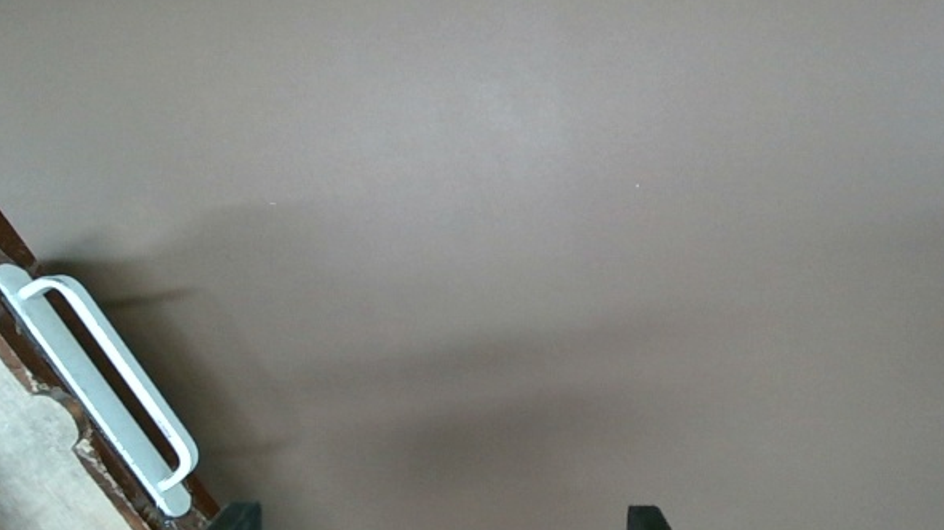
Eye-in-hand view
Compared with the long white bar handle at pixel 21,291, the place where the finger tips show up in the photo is lower.
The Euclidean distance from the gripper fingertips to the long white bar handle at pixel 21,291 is 39 centimetres.
